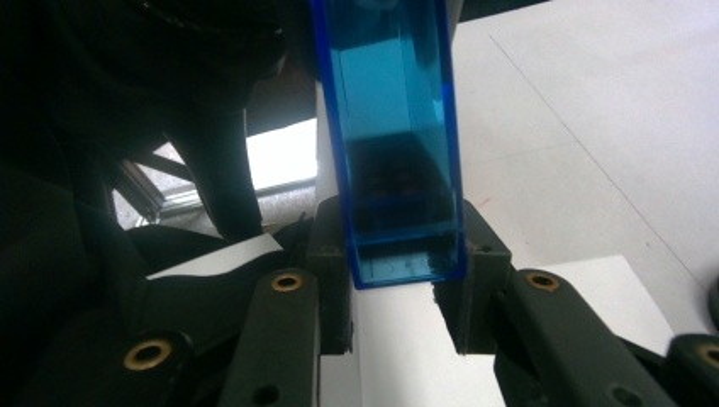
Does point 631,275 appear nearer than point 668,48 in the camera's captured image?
Yes

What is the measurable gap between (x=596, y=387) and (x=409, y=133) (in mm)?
53

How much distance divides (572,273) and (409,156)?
16.7cm

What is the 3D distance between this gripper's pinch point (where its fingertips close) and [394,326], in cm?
10.8

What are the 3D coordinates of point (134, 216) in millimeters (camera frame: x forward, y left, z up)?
(1321, 807, -49)

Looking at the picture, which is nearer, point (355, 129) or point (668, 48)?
point (355, 129)

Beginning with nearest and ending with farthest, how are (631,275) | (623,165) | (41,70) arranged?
(631,275), (623,165), (41,70)

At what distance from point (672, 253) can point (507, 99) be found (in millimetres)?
174

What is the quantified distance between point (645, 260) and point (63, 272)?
33.8 cm

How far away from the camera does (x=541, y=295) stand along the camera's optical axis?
6.7 cm

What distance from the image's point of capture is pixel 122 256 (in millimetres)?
261

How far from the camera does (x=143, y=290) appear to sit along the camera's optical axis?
0.802 ft

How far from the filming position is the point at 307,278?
0.074m

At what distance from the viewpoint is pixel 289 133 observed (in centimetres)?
143.4

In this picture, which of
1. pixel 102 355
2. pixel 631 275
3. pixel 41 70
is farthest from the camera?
pixel 41 70

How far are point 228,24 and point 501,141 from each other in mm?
223

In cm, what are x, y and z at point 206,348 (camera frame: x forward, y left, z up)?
(6.5, 2.7, -2.6)

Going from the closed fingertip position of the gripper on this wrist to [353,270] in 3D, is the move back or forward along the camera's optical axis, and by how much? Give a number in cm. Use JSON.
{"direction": "back", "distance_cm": 3.0}

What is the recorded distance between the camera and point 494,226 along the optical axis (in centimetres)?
23.1

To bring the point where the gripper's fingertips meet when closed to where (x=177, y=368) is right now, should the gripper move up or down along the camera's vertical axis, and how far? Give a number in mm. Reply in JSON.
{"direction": "down", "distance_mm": 19}

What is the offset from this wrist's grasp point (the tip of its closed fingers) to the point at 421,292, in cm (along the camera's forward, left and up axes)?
(10.0, -2.7, -4.5)

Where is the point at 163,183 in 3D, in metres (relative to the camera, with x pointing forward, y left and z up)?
(1.390, 0.739, 0.071)

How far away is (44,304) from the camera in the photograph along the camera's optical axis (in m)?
0.213

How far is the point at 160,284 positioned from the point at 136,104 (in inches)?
6.47

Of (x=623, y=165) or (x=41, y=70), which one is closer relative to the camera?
(x=623, y=165)

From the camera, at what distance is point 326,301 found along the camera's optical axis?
0.080 metres

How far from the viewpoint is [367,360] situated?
0.192 metres
